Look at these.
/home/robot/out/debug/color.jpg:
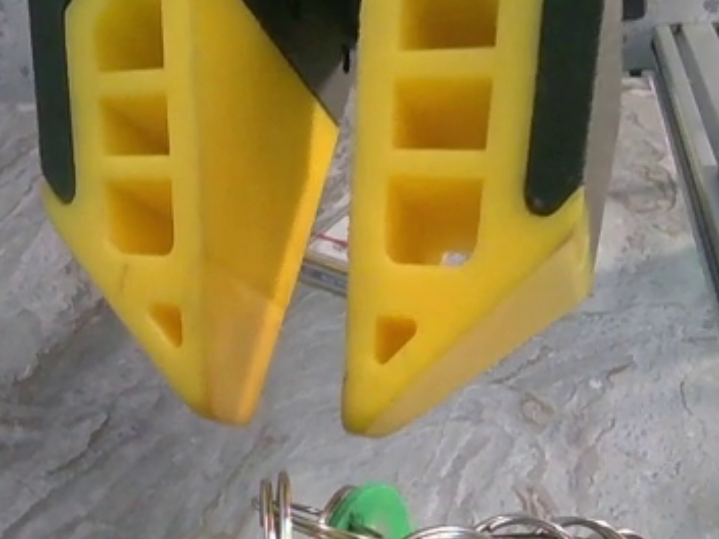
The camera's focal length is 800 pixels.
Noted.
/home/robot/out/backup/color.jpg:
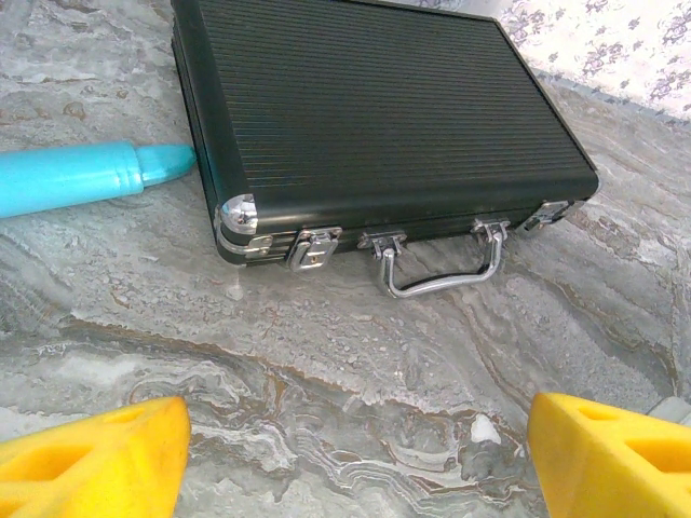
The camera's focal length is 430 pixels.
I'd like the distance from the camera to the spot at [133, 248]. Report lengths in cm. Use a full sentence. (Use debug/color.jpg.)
The spot at [133, 248] lies at roughly 10.7 cm from the camera.
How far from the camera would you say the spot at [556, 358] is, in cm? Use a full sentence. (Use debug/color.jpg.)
Judging by eye, the spot at [556, 358] is 37.1 cm from the camera.
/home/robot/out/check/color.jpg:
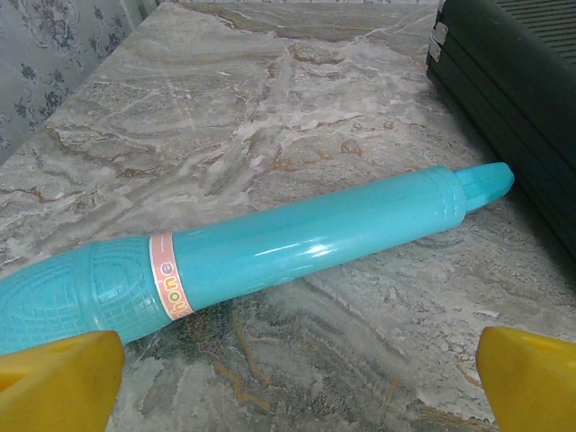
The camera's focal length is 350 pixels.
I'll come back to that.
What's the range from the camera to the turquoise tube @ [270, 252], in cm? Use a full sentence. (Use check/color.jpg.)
The distance from the camera to the turquoise tube @ [270, 252] is 14.6 cm.
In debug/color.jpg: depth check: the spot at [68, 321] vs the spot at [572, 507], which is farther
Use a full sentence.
Comparing the spot at [68, 321] with the spot at [572, 507], the object at greater depth is the spot at [68, 321].
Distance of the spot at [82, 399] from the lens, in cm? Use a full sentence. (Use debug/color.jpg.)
In camera coordinates, the spot at [82, 399] has a depth of 37.1 cm.
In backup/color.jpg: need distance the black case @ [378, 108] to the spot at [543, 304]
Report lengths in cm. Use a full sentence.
In the real scene, the black case @ [378, 108] and the spot at [543, 304] are separated by 20.1 cm, point to point.
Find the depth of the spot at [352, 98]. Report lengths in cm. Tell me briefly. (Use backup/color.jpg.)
The spot at [352, 98] is at a depth of 27.9 cm.
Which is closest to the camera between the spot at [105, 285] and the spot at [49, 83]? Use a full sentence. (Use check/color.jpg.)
The nearer to the camera, of the spot at [105, 285] and the spot at [49, 83], is the spot at [105, 285].
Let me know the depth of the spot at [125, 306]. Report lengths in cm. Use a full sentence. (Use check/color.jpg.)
The spot at [125, 306] appears at a camera distance of 13.2 cm.
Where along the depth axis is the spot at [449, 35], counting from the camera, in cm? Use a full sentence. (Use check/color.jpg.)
The camera is separated from the spot at [449, 35] by 21.6 cm.
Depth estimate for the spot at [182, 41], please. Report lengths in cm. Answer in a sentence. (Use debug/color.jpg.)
The distance from the camera to the spot at [182, 41] comes out to 9.9 cm.
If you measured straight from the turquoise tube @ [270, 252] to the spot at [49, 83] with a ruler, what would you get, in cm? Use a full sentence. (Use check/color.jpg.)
Going straight from the turquoise tube @ [270, 252] to the spot at [49, 83] covers 31.2 cm.
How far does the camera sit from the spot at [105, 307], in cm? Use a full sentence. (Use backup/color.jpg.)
The spot at [105, 307] appears at a camera distance of 23.1 cm.
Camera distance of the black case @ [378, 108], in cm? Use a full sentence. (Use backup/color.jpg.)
The camera is separated from the black case @ [378, 108] by 28.3 cm.
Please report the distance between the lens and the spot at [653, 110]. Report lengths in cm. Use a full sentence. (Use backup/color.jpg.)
The camera is separated from the spot at [653, 110] by 57.9 cm.
